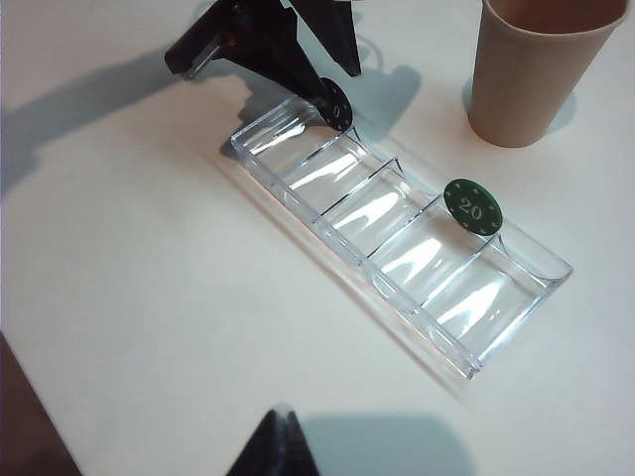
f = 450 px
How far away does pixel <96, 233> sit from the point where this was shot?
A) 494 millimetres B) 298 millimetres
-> B)
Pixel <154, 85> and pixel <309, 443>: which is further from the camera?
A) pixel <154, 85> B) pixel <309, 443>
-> A)
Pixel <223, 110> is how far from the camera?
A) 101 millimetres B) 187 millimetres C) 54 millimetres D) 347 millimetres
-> D)
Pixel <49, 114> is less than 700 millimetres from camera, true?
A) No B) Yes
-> B)
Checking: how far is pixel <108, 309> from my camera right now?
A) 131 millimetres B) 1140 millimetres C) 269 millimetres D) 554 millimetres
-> C)
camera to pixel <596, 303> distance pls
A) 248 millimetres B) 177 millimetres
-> A)
